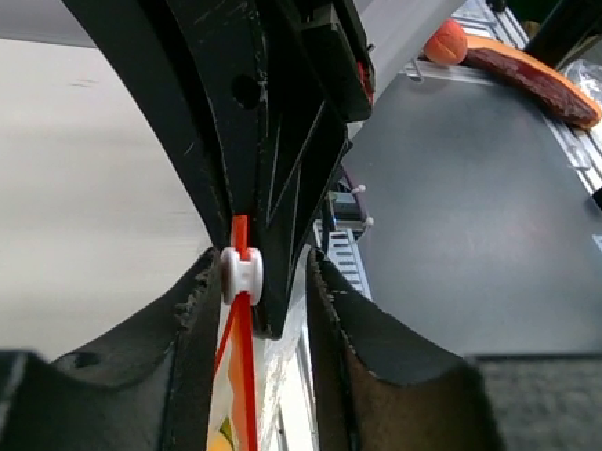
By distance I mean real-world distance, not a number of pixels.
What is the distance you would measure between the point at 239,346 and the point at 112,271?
1.135ft

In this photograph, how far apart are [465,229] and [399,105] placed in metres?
0.206

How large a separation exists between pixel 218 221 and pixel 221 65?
0.160 ft

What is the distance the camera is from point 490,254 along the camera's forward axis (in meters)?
0.630

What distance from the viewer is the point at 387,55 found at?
1.436 feet

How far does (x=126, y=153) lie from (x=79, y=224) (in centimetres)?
10.0

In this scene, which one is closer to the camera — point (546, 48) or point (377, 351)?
point (377, 351)

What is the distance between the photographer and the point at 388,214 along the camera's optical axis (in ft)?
2.021

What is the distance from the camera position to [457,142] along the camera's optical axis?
734 millimetres

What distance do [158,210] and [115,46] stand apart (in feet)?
1.283

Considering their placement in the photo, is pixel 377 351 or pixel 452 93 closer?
pixel 377 351

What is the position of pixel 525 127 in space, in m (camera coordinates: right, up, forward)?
(0.330, 0.145, 0.806)

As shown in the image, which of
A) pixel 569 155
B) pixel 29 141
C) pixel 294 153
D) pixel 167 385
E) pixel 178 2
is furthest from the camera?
pixel 569 155

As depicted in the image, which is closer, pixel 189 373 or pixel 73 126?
pixel 189 373

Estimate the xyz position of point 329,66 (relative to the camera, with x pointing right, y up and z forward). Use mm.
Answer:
(9, 51, 172)

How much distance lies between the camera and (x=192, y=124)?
0.154 m

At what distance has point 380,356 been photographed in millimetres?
79

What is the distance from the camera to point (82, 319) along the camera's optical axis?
0.439 m

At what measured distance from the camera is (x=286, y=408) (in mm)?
453

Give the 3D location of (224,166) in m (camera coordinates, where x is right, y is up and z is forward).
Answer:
(-0.023, 0.018, 0.159)

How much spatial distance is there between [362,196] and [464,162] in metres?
0.180

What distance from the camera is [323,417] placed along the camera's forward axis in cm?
10.3

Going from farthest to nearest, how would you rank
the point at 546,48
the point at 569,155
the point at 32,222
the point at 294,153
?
the point at 546,48, the point at 569,155, the point at 32,222, the point at 294,153
